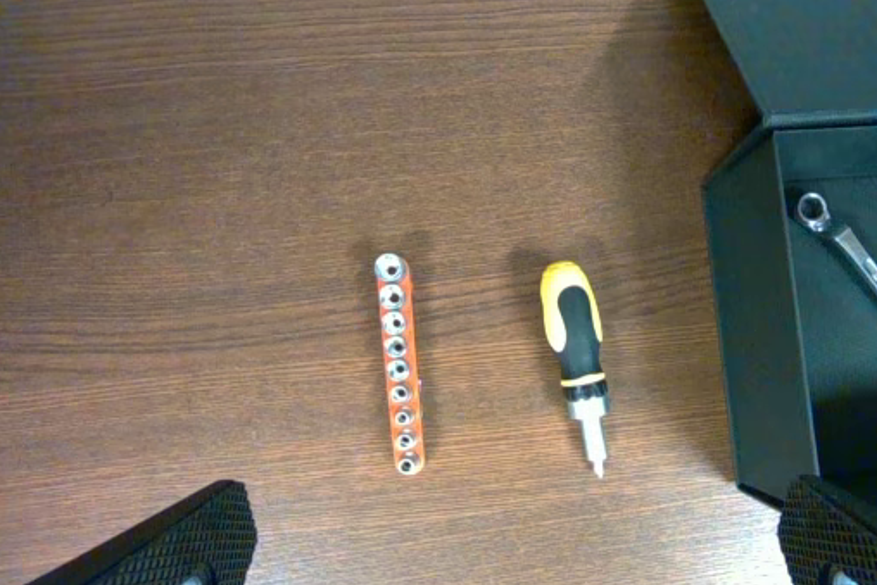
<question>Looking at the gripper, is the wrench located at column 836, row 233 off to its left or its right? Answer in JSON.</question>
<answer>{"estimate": "right"}</answer>
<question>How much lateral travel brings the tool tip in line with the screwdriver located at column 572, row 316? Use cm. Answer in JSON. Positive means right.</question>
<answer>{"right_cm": 2.7}</answer>
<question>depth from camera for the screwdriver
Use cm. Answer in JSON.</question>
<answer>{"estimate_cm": 29.5}</answer>
